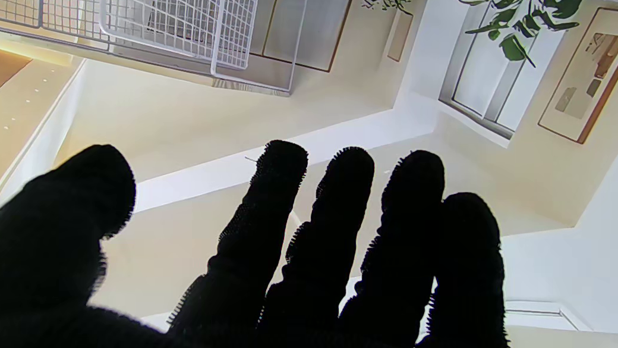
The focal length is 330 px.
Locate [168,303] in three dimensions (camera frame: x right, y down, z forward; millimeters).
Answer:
(-266, 243, 577)

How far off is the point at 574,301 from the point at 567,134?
240 mm

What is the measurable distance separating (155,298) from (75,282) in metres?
0.616

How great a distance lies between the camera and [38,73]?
25.35 inches

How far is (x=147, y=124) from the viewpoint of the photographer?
22.77 inches

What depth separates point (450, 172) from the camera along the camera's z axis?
51.0 centimetres

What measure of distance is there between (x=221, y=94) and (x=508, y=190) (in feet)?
1.548

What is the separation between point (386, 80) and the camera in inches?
19.91

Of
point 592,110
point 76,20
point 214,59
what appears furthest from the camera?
point 76,20

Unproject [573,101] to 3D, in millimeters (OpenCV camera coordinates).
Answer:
(360, -98, 485)

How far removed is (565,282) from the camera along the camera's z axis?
49.6cm

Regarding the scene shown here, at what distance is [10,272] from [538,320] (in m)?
0.634

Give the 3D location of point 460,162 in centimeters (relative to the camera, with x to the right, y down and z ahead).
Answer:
(22.3, -1.6, 50.9)

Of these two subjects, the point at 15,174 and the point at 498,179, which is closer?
the point at 498,179

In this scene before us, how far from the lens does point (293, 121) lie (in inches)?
20.63

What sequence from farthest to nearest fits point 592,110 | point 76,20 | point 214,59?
1. point 76,20
2. point 592,110
3. point 214,59

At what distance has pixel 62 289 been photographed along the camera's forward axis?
56 millimetres

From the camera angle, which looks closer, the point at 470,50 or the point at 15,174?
the point at 470,50

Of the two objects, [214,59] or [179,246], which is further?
[179,246]

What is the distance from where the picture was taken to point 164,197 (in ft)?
1.878

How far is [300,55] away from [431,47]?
19.2 centimetres

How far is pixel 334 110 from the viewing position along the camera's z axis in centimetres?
51.5

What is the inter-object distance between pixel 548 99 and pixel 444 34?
6.66 inches
